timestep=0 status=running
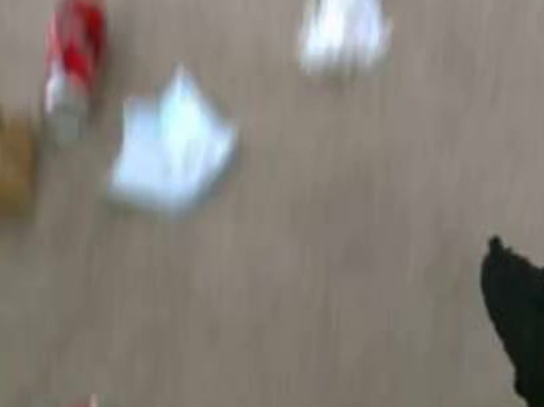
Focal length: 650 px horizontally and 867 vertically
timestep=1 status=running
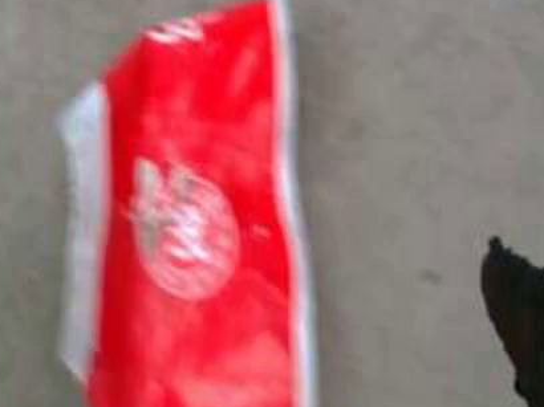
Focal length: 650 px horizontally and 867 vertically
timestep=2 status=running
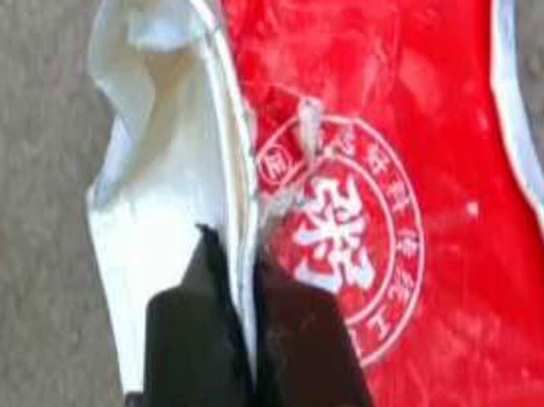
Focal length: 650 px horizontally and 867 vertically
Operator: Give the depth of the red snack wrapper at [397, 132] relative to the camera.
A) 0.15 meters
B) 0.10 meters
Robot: A
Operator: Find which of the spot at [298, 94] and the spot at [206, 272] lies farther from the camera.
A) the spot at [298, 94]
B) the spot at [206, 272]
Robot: A
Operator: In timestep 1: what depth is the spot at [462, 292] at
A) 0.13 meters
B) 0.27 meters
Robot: B
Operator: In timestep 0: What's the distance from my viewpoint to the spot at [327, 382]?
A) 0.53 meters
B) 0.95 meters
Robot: A
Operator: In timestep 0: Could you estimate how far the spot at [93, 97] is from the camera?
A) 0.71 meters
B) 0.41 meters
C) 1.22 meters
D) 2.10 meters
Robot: A
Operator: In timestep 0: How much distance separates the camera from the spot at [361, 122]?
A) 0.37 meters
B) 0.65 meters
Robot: B
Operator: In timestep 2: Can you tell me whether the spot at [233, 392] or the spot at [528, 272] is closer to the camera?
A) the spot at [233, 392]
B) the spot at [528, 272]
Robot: A
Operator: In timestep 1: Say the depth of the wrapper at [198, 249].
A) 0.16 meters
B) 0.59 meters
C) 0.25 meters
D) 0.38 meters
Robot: C
